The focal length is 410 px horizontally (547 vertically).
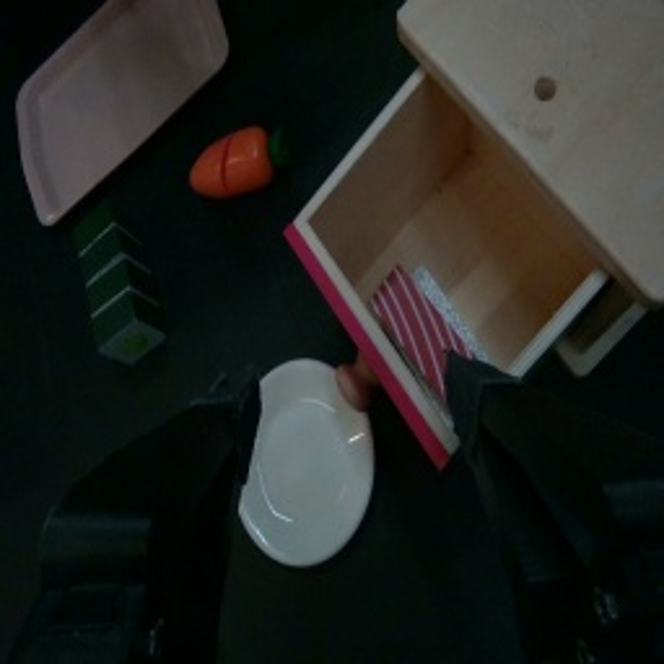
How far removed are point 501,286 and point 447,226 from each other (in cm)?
4.7

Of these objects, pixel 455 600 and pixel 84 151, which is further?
pixel 84 151

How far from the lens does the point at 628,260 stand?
0.147 m

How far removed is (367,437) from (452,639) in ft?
0.321

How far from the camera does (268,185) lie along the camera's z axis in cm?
33.2

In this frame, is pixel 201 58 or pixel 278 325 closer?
pixel 278 325

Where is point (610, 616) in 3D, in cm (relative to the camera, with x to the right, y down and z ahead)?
(5.0, 3.9, 7.3)

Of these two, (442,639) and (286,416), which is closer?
(442,639)

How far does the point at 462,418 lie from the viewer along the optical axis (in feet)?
0.435

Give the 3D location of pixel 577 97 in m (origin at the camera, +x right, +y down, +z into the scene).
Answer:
(0.098, -0.071, 0.163)

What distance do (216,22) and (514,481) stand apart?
400 mm

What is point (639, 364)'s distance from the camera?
9.24 inches

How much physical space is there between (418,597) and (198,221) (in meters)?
0.270

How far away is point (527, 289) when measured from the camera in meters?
0.250

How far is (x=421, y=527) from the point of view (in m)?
0.246

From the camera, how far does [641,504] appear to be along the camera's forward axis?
0.235ft

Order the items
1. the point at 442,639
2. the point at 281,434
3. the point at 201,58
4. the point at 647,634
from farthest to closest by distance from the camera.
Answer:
the point at 201,58, the point at 281,434, the point at 442,639, the point at 647,634

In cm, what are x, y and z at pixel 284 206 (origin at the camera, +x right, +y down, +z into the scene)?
(-4.0, -7.4, 32.4)

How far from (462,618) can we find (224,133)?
33.0cm

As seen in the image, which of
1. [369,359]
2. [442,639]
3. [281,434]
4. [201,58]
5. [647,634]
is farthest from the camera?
[201,58]

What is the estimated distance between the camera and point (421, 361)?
0.730ft

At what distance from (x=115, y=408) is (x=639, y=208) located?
1.134 feet

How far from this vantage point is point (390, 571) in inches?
9.67
